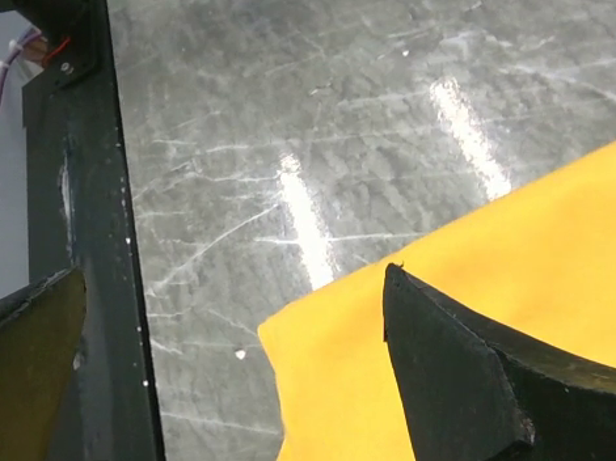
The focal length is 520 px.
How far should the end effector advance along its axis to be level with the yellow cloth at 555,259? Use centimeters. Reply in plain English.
The remaining forward travel before the fingers are even with the yellow cloth at 555,259 is 6.5cm.

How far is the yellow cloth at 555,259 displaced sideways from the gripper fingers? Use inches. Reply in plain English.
The lateral shift required before the jaws line up with the yellow cloth at 555,259 is 6.2in right.

